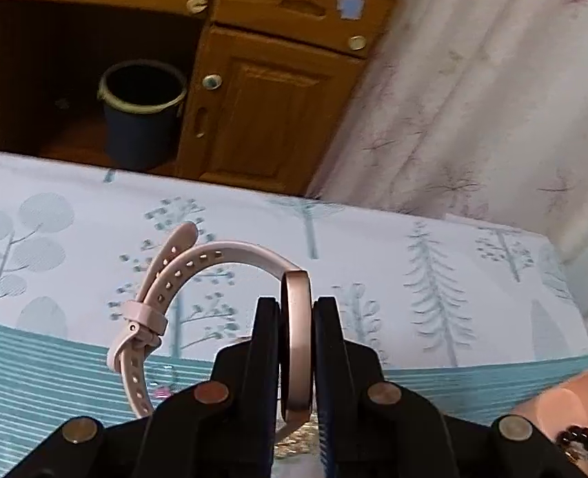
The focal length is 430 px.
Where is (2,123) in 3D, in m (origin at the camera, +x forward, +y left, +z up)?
(0.877, 0.752, 0.283)

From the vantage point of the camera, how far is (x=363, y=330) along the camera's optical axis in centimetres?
30.8

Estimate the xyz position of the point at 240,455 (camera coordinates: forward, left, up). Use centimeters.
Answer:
(6.9, 0.9, -3.9)

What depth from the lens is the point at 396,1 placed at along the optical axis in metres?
0.716

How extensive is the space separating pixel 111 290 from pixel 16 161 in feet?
0.476

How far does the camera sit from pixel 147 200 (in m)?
0.313

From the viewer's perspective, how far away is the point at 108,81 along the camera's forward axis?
1003 millimetres

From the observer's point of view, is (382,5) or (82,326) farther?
(382,5)

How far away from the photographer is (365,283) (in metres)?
0.334

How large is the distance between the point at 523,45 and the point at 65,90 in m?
1.291

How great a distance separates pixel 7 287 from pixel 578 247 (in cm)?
58.6

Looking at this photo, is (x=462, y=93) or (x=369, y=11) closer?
(x=462, y=93)

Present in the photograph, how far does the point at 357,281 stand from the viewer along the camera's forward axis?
33.2 cm

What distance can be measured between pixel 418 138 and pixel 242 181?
20.75 inches

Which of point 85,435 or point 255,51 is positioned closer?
point 85,435

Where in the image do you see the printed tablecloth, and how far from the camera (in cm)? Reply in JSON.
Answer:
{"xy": [14, 358], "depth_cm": 21.2}

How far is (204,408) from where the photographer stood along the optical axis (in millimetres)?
75

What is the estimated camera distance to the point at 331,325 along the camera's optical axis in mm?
105

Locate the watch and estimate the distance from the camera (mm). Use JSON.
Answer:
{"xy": [294, 344], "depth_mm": 105}
